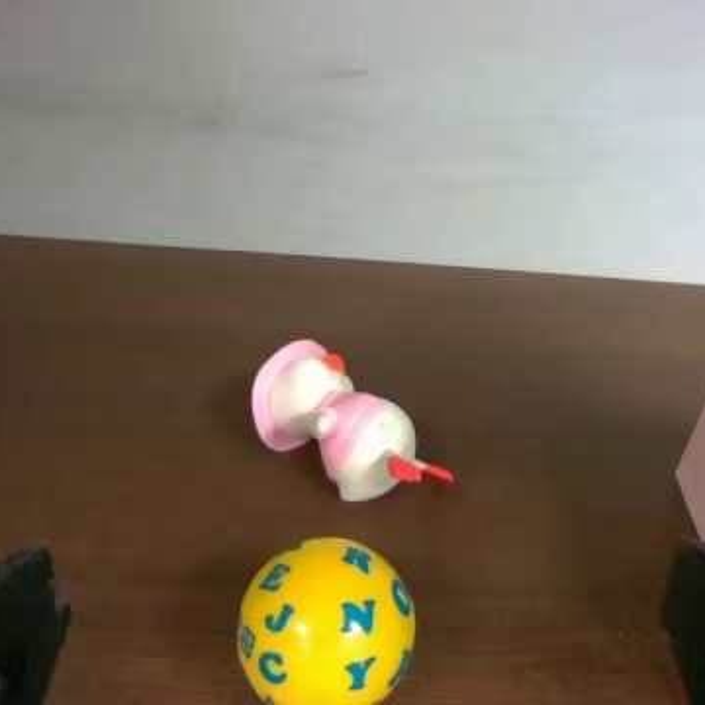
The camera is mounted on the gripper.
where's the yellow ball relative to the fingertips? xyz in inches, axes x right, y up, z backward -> (-0.6, -2.4, -5.0)
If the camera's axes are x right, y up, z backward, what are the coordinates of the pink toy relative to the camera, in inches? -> (-1.3, -1.1, -13.8)
